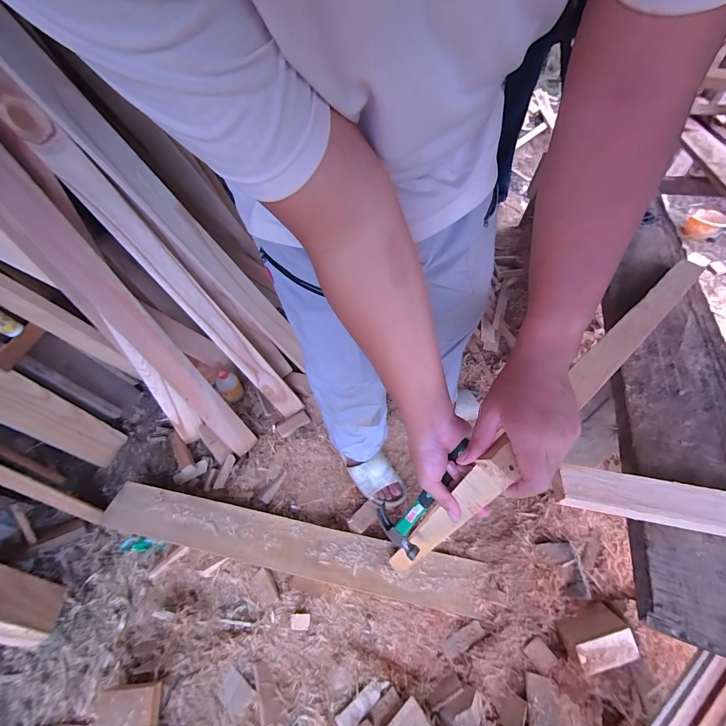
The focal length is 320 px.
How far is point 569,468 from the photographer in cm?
35.1

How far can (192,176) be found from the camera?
1.112 meters

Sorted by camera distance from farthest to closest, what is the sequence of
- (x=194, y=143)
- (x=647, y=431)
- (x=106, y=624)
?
(x=106, y=624) → (x=647, y=431) → (x=194, y=143)

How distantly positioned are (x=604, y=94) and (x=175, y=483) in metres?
1.214

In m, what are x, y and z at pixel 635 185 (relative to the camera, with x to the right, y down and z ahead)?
(0.225, -0.146, 0.262)

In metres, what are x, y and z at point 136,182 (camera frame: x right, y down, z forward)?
(-0.563, -0.446, 0.789)

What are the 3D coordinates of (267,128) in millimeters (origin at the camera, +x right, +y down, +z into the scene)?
(-59, -144, 196)

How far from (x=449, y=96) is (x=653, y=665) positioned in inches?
38.12

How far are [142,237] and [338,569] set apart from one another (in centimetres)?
97.2

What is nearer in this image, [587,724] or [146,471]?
[587,724]

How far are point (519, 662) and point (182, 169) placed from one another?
1627mm

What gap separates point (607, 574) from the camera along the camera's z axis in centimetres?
71.7

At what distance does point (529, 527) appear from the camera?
0.811 m

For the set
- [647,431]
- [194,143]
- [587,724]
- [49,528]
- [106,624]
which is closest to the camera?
[194,143]

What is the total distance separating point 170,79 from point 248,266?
3.554 feet

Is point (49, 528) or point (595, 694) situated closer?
point (595, 694)

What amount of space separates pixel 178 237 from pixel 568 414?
0.975 metres

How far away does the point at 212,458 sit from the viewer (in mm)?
1035

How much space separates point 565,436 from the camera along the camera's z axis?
309 millimetres

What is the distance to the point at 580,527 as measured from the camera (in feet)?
2.524

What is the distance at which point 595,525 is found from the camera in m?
0.760

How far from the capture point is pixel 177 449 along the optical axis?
1006 mm

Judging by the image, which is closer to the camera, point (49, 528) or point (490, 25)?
point (490, 25)
